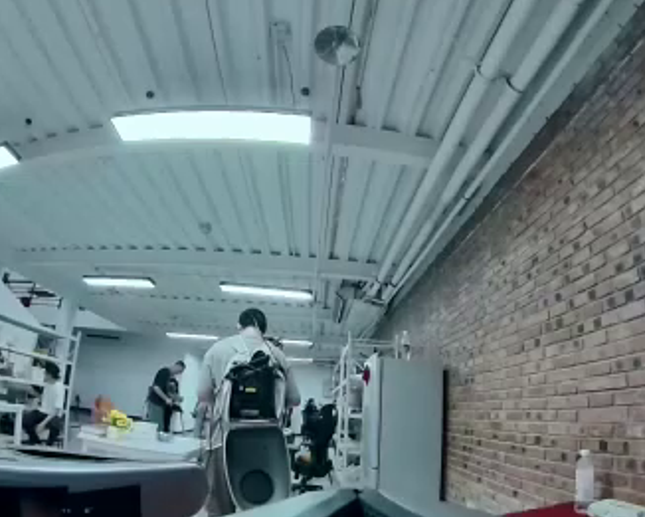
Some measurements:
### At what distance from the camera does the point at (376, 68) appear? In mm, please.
1653

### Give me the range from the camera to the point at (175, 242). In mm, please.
3642

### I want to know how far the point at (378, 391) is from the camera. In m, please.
1.920

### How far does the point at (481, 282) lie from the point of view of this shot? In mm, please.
1792

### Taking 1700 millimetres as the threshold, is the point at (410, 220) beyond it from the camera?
yes

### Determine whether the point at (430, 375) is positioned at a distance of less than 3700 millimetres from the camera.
yes

